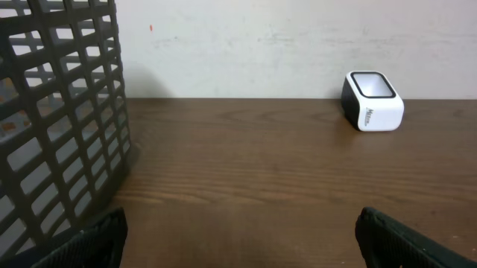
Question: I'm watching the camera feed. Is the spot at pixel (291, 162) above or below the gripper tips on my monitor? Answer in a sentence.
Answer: The spot at pixel (291, 162) appears above the gripper tips in the camera image.

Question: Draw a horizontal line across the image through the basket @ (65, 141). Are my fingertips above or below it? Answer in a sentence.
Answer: In the image, the fingertips are below the basket @ (65, 141).

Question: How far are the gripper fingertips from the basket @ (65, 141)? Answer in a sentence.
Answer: The gap between the jaw tips and the basket @ (65, 141) is about 0.19 m.

